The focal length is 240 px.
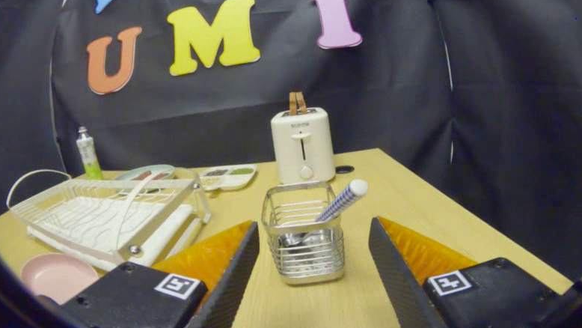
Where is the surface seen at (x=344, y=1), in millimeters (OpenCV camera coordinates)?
(184, -674, 670)

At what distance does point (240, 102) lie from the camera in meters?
0.783

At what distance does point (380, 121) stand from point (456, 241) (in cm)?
65.4

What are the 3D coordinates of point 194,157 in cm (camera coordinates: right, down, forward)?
(-34.9, -1.6, 82.8)

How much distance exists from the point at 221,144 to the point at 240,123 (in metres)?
0.110

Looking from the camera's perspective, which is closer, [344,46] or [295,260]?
[295,260]

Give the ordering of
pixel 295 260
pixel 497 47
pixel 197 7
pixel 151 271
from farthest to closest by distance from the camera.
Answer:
1. pixel 197 7
2. pixel 497 47
3. pixel 295 260
4. pixel 151 271

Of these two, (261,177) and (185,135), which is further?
(185,135)

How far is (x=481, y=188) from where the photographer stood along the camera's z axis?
668 mm

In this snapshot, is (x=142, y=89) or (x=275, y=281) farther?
(x=142, y=89)

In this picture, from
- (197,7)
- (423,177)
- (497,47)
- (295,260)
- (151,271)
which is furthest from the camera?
(423,177)

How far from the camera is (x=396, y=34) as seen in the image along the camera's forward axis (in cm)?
70.1

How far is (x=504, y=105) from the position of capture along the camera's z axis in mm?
479

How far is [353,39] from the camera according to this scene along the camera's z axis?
0.721m

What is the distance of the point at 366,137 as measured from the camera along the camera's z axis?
2.735 ft

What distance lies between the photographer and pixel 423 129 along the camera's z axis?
2.632ft

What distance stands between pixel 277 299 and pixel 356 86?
77.8 centimetres

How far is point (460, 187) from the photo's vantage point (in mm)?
807

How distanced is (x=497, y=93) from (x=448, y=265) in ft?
2.424

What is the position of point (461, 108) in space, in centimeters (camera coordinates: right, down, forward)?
(62.7, -21.3, 70.5)

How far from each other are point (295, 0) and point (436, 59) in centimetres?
59.5

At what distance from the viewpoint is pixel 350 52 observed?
740 millimetres

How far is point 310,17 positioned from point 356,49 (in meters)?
0.213
